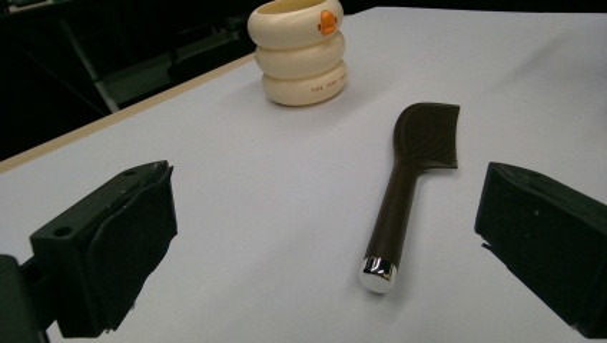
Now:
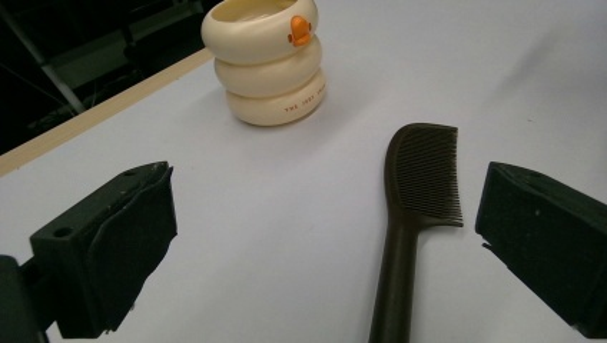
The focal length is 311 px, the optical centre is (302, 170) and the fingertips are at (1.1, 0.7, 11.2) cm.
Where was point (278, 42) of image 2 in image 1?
[309, 30]
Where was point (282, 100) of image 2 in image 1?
[310, 82]
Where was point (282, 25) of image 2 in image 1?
[313, 16]
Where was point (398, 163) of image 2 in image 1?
[405, 127]
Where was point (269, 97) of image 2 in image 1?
[299, 79]
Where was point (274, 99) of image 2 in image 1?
[303, 81]
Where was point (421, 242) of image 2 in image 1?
[420, 182]
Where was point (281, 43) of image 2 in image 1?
[311, 31]
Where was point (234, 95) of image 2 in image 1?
[269, 78]
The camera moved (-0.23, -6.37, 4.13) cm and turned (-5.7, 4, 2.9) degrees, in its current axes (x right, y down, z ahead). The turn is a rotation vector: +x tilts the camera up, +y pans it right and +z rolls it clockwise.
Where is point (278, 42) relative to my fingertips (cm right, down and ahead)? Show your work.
Same point in image 1: (309, 30)
Lens distortion: small
Without the rotation = (309, 30) rotated by (5.7, -4, -2.9) degrees = (279, -9)
Disparity in y = -9 - 42 = -51 px
Pixels from centre = -9 - 170 = -179 px
Depth = (focal length * move down - pixels from centre * move ahead) / disparity = (311 * (-6.37) - (-179) * 4.13) / (-51) = (-1981.07 - (-739.27)) / (-51) = -1241.8 / (-51) = 24.3 cm
Right of the camera = (x - centre x) * depth / focal length = (278 - 302) * 24.3 / 311 = -1.9 cm
Down from the camera = (y - centre y) * depth / focal length = (42 - 170) * 24.3 / 311 = -10.0 cm
From the fingertips = (right, down, depth) - fingertips = (-1.9, -10.0, 24.3) - (1.1, 0.7, 11.2) = (-3.0, -10.7, 13.1) cm
Between the fingers? no
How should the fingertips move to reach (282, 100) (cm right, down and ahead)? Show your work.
Same point in image 1: (310, 82)
Lens distortion: small
Without the rotation = (310, 82) rotated by (5.7, -4, -2.9) degrees = (283, 48)
Disparity in y = 48 - 100 = -52 px
Pixels from centre = 48 - 170 = -122 px
Depth = (focal length * move down - pixels from centre * move ahead) / disparity = (311 * (-6.37) - (-122) * 4.13) / (-52) = (-1981.07 - (-503.86)) / (-52) = -1477.21 / (-52) = 28.4 cm
Right of the camera = (x - centre x) * depth / focal length = (282 - 302) * 28.4 / 311 = -1.8 cm
Down from the camera = (y - centre y) * depth / focal length = (100 - 170) * 28.4 / 311 = -6.4 cm
From the fingertips = (right, down, depth) - fingertips = (-1.8, -6.4, 28.4) - (1.1, 0.7, 11.2) = (-2.9, -7.1, 17.2) cm
Between the fingers? no
